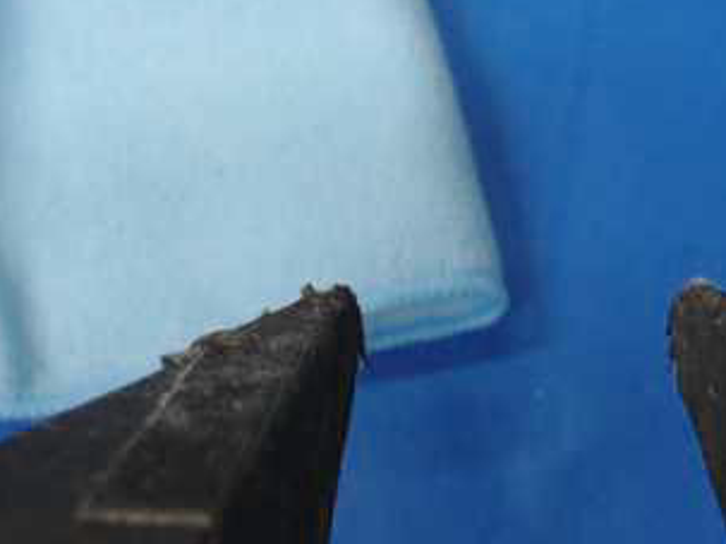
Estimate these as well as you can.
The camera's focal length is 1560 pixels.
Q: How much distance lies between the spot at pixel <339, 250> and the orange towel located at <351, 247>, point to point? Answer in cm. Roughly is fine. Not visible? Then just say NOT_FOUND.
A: NOT_FOUND
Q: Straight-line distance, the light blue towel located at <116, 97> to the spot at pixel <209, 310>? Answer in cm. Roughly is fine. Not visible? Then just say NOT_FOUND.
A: 6
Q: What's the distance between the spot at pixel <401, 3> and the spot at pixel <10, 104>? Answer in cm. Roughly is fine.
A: 9
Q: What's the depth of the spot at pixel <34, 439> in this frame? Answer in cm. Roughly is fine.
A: 10
